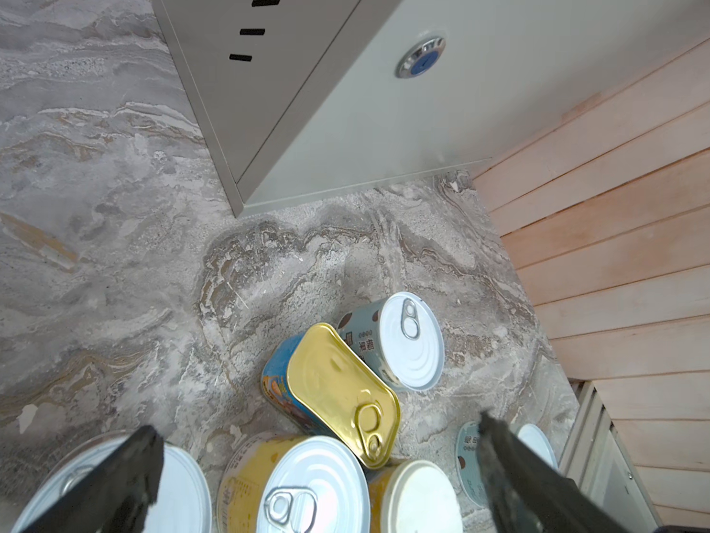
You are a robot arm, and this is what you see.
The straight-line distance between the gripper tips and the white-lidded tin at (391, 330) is 174 mm.
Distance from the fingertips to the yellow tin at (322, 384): 131 mm.
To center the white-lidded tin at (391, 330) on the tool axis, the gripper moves 62 mm to the right and 78 mm down.
